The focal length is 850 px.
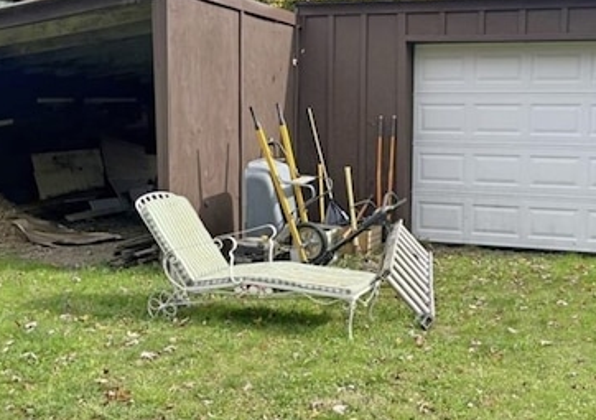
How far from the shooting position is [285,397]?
4.00 metres

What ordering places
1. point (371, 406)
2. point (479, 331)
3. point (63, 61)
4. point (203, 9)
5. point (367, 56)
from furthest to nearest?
1. point (63, 61)
2. point (367, 56)
3. point (203, 9)
4. point (479, 331)
5. point (371, 406)

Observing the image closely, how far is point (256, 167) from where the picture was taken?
7673mm

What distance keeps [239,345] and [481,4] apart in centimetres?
493

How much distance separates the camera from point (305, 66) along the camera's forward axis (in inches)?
359

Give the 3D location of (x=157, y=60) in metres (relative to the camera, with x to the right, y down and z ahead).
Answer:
(-1.13, -1.21, 6.96)

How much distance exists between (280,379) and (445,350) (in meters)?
1.04

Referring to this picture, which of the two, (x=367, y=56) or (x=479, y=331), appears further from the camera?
(x=367, y=56)

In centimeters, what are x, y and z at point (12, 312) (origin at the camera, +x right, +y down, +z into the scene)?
(-188, 68, 577)

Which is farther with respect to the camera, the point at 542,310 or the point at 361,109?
the point at 361,109

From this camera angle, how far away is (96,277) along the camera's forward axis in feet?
22.8

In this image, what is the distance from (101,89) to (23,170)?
2257mm

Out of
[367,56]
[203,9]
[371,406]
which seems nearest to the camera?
[371,406]

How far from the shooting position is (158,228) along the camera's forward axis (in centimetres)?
566

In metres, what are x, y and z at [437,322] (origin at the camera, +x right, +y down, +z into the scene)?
(0.89, 0.72, 5.44)

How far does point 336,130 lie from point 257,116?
102cm

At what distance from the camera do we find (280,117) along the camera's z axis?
7.98 meters

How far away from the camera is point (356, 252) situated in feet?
26.9

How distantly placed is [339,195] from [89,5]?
10.7 ft

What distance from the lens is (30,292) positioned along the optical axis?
6.41 meters

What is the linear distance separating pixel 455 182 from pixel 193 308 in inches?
159

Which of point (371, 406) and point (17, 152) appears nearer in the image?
point (371, 406)

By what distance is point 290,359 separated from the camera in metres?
4.61
